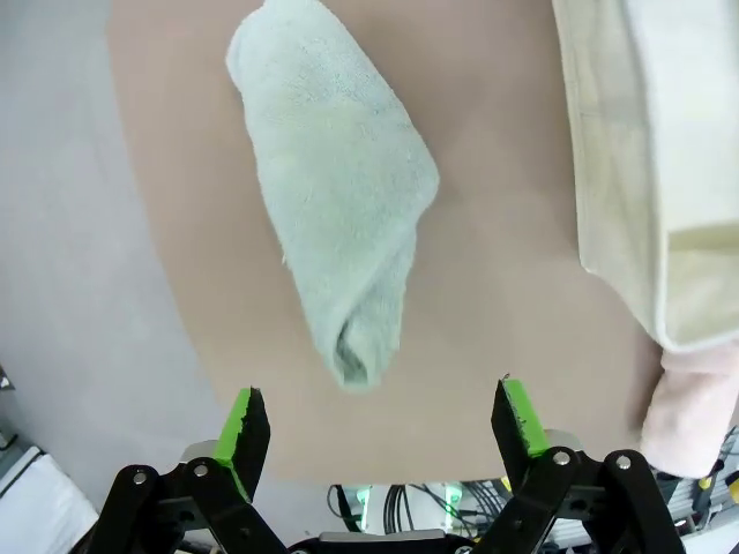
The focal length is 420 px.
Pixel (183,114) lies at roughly 311mm from the camera.
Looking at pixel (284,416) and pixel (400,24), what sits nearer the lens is pixel (400,24).
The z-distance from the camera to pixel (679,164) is 272mm.
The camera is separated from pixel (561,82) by 268mm.
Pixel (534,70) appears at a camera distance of 268mm.
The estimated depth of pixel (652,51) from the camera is 238mm.
